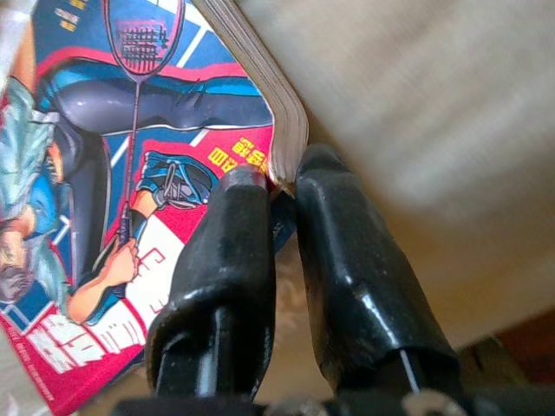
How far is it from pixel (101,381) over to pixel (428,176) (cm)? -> The direct distance between pixel (101,381) and pixel (428,176) works out to 16.7 cm.
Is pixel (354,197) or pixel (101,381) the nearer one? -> Comparing how far pixel (354,197) and pixel (101,381) are from the camera, the nearer is pixel (354,197).
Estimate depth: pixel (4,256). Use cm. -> Relative to the camera, pixel (4,256) sits at a depth of 17.5 cm.
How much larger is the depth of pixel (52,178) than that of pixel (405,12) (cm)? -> The camera's distance to pixel (52,178) is greater than its distance to pixel (405,12) by 6.3 cm.
